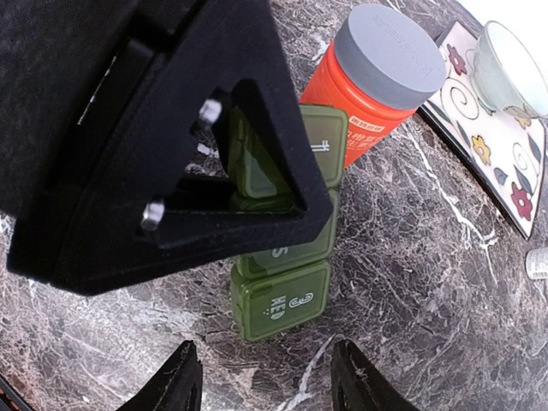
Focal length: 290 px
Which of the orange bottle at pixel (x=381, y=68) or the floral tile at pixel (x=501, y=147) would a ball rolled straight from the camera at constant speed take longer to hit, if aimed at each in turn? the floral tile
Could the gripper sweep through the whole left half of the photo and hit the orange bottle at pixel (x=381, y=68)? no
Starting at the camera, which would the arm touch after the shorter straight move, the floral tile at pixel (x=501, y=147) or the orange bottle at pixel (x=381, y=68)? the orange bottle
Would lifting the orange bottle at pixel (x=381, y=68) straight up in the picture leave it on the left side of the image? no
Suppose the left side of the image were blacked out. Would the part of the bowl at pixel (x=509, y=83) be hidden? no
